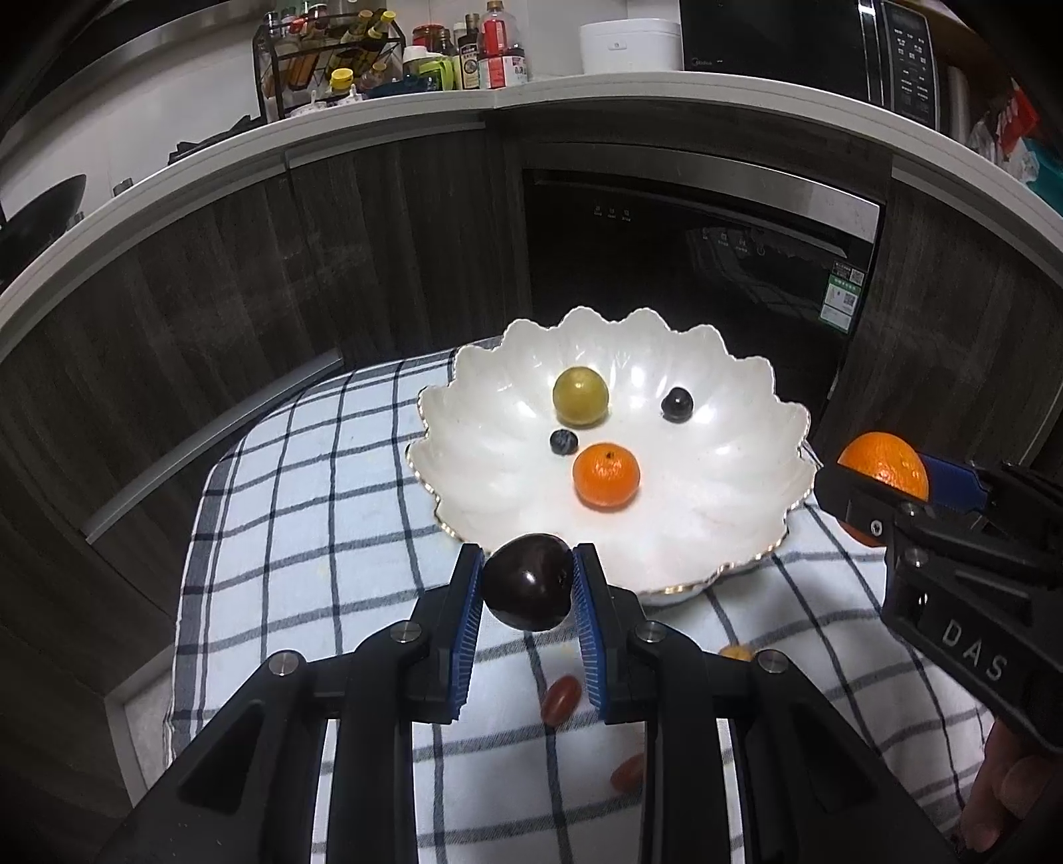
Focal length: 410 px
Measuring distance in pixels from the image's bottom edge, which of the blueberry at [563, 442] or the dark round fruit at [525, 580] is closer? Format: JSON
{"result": "the dark round fruit"}
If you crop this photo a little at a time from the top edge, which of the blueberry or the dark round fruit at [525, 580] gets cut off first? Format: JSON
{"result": "the blueberry"}
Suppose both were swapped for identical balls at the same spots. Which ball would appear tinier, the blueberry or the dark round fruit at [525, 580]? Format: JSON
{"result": "the blueberry"}
